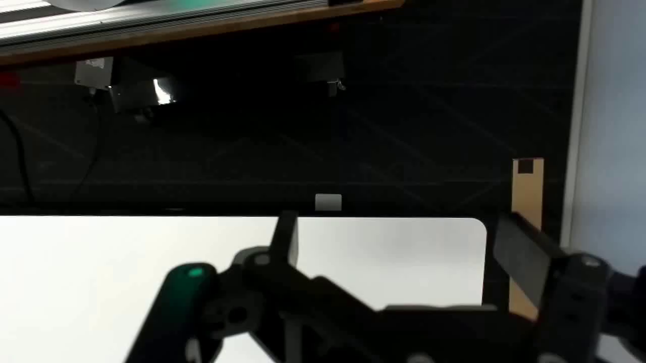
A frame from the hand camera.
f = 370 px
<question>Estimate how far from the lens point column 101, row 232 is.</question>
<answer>0.380 m</answer>
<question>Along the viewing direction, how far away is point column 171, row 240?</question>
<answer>0.385 m</answer>
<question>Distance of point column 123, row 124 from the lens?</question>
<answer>0.605 m</answer>
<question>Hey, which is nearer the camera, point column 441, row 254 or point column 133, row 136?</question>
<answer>Point column 441, row 254</answer>
